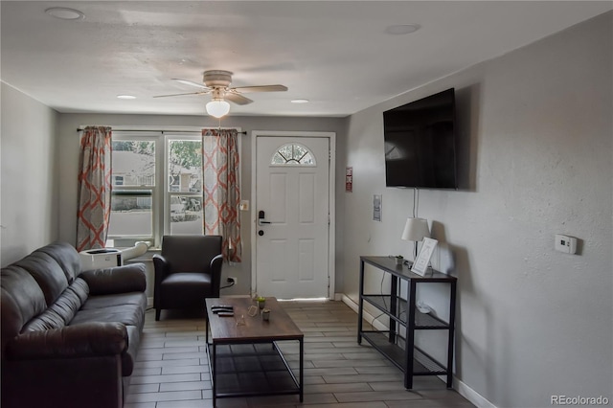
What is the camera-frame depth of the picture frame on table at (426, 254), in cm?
393.2
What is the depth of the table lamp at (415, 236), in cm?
412.5
